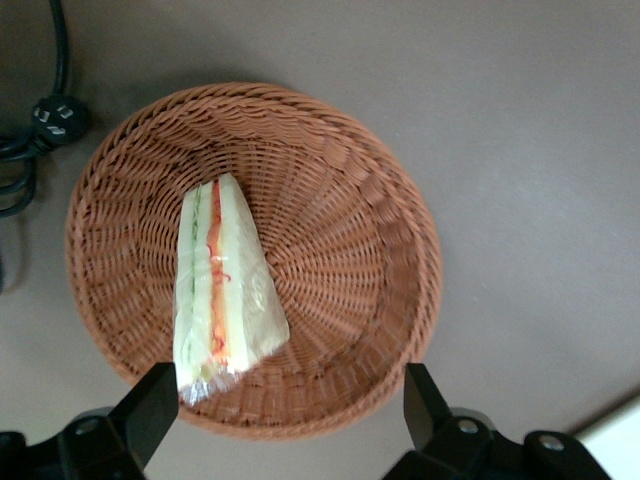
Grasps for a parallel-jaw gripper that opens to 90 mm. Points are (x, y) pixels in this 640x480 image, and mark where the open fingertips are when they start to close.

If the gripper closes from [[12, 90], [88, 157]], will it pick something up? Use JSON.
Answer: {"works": true}

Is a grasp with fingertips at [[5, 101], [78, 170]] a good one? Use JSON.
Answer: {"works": false, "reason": "slips"}

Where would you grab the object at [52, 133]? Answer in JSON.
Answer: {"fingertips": [[16, 88], [93, 148]]}

